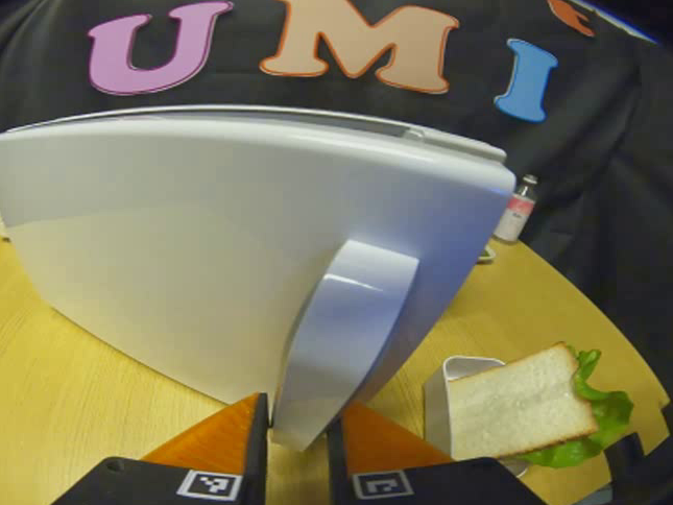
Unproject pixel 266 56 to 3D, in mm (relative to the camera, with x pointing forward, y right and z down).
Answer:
(501, -113, -410)

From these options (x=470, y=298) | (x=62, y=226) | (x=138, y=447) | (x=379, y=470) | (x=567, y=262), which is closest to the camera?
(x=379, y=470)

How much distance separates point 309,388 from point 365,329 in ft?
0.092

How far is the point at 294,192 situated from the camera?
8.7 cm

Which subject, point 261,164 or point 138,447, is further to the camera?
point 138,447

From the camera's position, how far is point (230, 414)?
4.31 inches

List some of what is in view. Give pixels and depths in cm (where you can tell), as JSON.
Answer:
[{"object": "sandwich", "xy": [529, 406], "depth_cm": 15.4}, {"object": "small white tray", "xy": [450, 378]}]

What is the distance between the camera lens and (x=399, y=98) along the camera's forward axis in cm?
57.5

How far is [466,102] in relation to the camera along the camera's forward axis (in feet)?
1.843

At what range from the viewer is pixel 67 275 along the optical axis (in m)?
0.166

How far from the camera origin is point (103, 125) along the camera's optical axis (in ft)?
0.301

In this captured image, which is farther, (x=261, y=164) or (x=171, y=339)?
(x=171, y=339)

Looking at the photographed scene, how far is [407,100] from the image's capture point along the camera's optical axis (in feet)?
1.895

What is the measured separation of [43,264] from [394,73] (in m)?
0.634

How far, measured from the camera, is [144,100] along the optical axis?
1.700ft

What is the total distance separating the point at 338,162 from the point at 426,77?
0.623 m

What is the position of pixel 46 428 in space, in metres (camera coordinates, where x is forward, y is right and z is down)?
(0.142, -0.215, 0.146)

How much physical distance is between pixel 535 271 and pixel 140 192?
63.5 cm
